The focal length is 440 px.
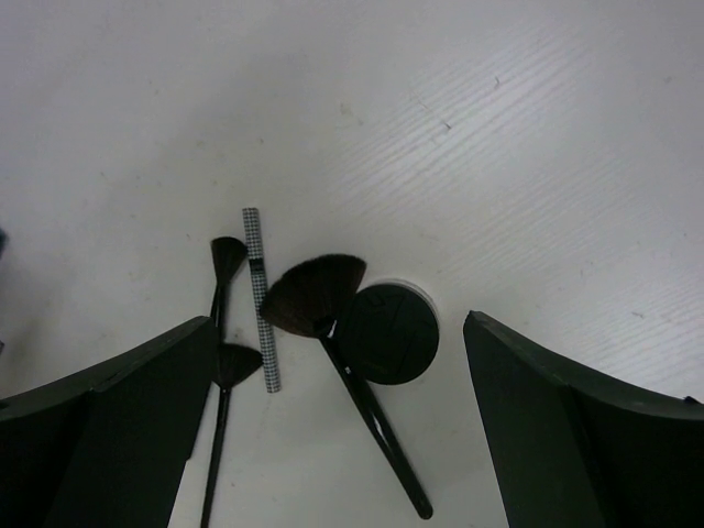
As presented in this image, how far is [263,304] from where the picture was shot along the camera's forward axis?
0.29m

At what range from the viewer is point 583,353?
26.3cm

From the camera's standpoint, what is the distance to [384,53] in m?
0.27

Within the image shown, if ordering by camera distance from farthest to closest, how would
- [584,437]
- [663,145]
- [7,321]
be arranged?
1. [7,321]
2. [663,145]
3. [584,437]

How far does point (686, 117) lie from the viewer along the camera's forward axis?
9.44 inches

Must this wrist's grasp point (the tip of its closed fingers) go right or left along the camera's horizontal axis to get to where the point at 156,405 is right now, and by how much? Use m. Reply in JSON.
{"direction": "left", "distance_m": 0.043}

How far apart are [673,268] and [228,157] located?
0.29 metres

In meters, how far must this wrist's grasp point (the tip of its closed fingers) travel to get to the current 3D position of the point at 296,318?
0.15

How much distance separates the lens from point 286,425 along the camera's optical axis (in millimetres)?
311

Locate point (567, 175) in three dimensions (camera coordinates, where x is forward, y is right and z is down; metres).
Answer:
(0.256, 0.126, -0.054)

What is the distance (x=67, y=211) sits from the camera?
335 mm

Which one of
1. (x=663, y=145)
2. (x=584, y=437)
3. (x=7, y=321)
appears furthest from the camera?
(x=7, y=321)

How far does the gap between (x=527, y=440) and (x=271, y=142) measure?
0.25 metres

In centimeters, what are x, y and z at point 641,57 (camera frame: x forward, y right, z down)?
(24.2, 16.2, -11.8)

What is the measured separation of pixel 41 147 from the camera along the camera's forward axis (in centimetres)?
33.5

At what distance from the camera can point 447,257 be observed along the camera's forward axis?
0.903ft

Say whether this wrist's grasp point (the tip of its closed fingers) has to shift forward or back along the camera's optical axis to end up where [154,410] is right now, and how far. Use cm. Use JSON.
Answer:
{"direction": "back", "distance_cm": 4.5}

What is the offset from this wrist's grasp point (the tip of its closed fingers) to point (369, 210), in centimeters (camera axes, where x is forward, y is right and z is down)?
(13.4, 1.5, -5.6)

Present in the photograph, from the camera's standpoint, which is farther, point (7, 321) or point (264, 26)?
point (7, 321)

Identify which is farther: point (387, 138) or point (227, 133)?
point (227, 133)

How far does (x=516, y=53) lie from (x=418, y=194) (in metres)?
0.10

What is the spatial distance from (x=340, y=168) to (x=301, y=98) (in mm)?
54

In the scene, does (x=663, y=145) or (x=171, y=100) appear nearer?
(x=663, y=145)

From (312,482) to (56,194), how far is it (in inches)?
11.59

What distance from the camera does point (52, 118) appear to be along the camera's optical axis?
0.33 metres

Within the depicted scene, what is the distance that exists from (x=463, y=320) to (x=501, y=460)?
0.17 m

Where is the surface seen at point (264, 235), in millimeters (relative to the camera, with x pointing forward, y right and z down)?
(301, -62, -22)
